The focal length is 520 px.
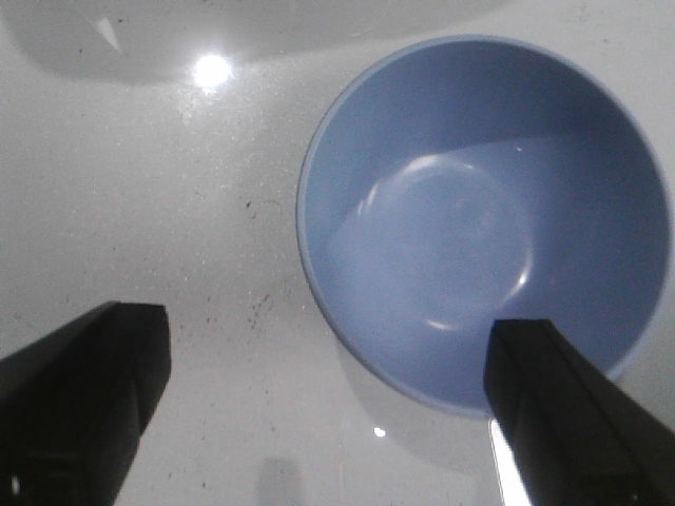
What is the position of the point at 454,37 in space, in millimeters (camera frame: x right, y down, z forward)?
(43, -72, 195)

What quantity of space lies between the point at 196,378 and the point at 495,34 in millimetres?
214

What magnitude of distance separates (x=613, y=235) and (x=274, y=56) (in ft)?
0.55

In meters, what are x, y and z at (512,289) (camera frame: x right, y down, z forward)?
(0.079, 0.027, 0.235)

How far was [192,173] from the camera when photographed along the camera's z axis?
23.7 centimetres

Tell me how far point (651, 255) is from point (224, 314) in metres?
0.17

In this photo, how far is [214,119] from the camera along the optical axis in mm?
242

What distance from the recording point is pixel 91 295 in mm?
226

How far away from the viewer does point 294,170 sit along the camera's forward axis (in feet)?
0.79

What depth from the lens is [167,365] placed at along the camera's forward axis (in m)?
0.10

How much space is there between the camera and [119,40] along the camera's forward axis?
247 millimetres

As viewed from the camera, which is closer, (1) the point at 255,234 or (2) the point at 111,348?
(2) the point at 111,348

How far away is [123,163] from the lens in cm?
23.7

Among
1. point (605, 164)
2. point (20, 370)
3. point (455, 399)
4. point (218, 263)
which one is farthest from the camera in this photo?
point (218, 263)

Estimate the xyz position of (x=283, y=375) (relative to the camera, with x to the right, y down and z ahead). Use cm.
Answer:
(-2.4, 6.3, 22.4)

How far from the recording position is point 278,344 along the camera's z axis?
0.742 feet

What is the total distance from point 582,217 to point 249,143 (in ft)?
0.49

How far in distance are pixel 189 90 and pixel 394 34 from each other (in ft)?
0.34

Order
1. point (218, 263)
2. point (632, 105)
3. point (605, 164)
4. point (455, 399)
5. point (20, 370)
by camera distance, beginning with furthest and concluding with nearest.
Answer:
point (632, 105), point (218, 263), point (605, 164), point (455, 399), point (20, 370)

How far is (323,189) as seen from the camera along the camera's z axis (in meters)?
0.20

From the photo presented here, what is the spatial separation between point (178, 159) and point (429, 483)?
0.18 metres

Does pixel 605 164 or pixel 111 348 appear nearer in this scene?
pixel 111 348

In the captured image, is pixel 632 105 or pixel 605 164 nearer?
pixel 605 164
